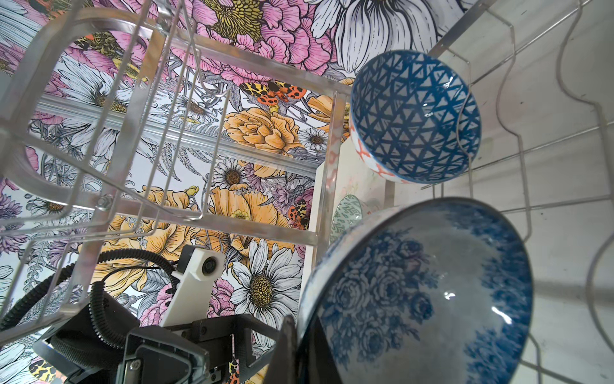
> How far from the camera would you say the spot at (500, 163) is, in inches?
Approx. 8.0 inches
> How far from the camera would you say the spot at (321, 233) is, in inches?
Approx. 8.3 inches
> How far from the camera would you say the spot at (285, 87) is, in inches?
Approx. 18.6 inches
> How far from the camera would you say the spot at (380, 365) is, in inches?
Approx. 4.9 inches
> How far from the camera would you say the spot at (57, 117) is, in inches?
Approx. 26.7 inches
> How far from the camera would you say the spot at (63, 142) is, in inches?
Approx. 26.5 inches
